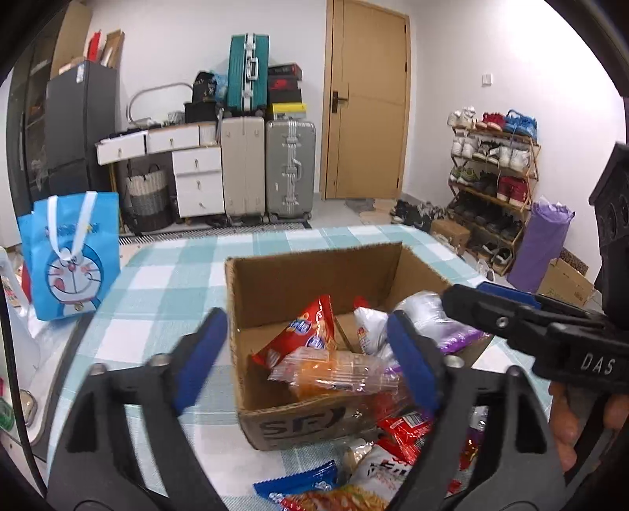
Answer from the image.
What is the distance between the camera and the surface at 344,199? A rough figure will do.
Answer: about 303 centimeters
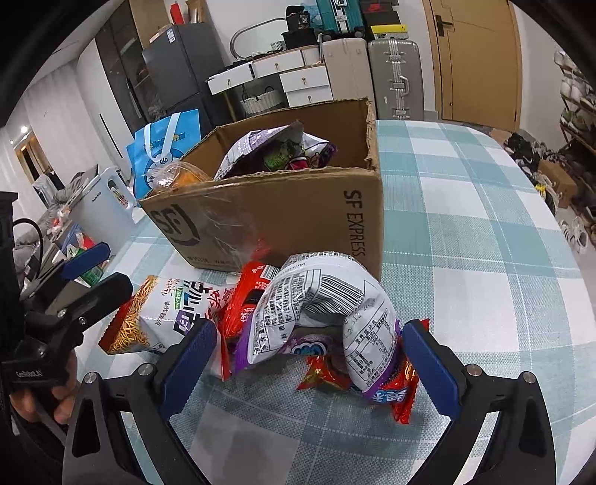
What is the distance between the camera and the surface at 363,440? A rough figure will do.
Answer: about 12 centimeters
